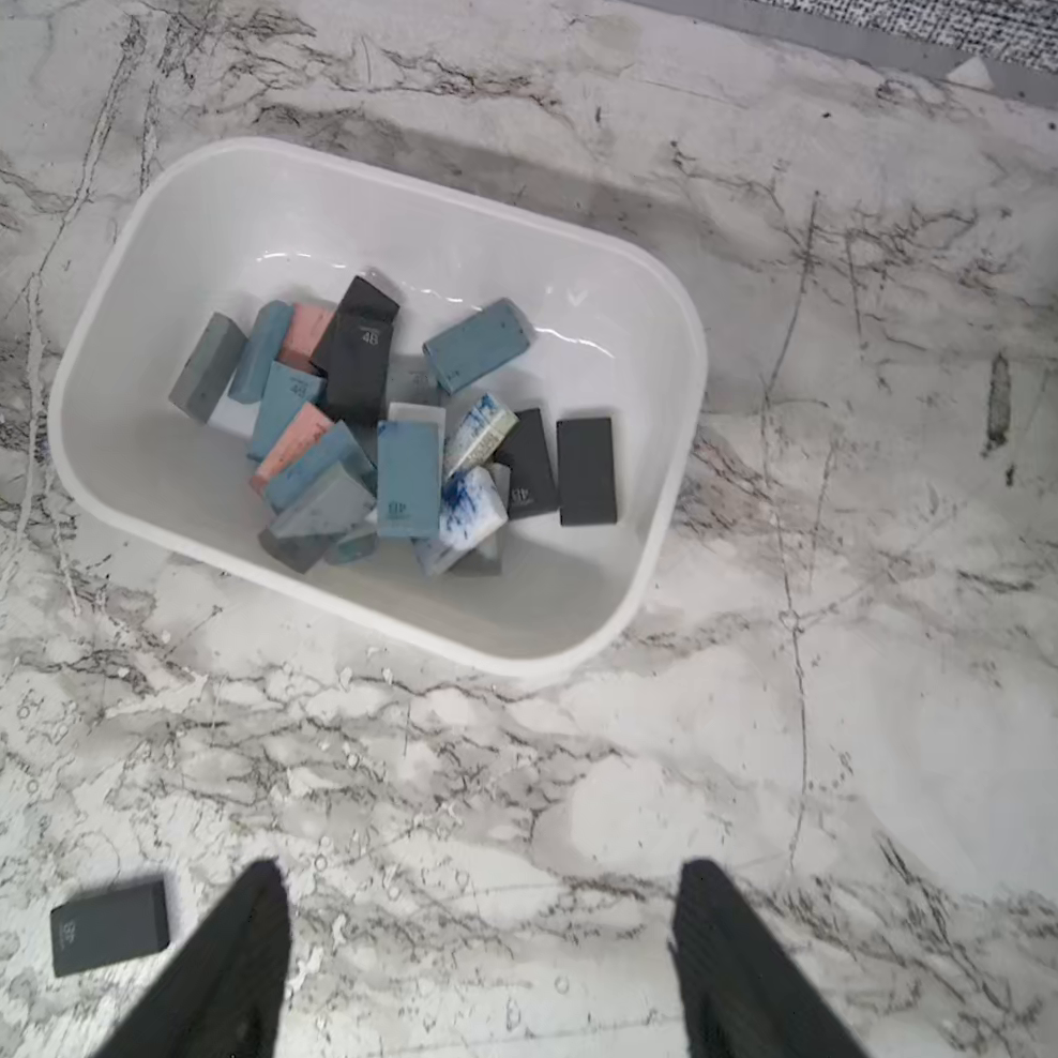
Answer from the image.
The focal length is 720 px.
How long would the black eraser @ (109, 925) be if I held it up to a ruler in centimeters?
5.0
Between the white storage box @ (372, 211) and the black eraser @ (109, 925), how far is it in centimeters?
30.7
